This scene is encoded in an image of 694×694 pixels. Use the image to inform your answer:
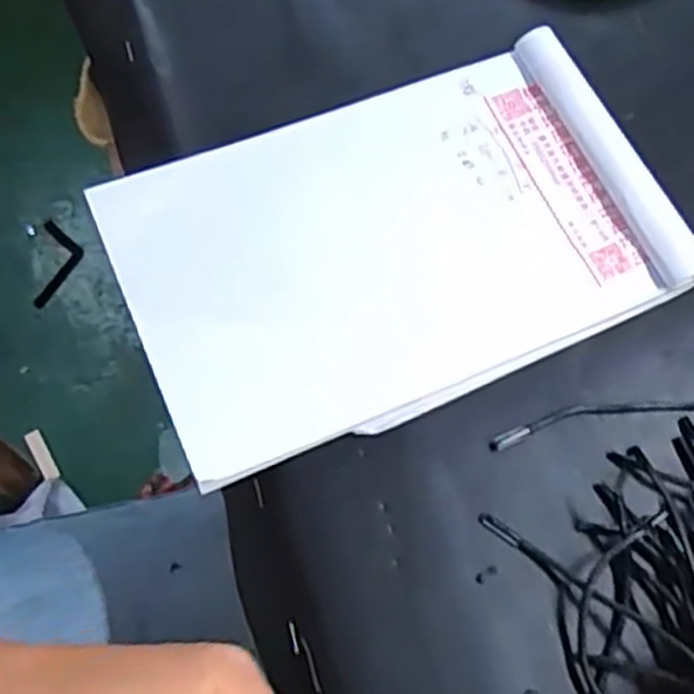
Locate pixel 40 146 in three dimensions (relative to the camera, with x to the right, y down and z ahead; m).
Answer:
(-0.418, -0.274, 1.150)

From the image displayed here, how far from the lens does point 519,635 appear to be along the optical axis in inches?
11.99

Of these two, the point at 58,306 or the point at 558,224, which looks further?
the point at 58,306

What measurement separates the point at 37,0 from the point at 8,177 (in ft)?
0.975

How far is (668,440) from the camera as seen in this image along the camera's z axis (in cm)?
33.1

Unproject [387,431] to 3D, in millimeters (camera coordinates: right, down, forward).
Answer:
(15, 32, 321)

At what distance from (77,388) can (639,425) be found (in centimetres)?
85.0

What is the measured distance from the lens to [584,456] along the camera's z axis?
0.327 meters

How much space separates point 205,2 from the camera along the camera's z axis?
42.2cm

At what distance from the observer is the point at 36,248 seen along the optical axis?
112.7cm

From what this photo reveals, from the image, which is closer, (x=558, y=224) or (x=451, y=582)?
(x=451, y=582)

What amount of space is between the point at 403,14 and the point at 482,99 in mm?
75

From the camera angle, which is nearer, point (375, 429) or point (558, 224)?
point (375, 429)

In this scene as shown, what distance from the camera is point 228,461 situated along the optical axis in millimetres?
304

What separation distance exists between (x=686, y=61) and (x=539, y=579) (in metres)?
0.260

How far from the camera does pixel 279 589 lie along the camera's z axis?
312mm

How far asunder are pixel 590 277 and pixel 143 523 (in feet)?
0.845

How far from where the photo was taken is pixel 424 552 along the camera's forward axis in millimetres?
309

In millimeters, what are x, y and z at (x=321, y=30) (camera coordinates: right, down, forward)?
(-13, -159, 423)

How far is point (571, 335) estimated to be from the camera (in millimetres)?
338

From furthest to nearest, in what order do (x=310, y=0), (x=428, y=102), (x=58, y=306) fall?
(x=58, y=306), (x=310, y=0), (x=428, y=102)

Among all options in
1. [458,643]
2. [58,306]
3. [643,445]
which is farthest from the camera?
[58,306]

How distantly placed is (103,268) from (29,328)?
0.394 ft
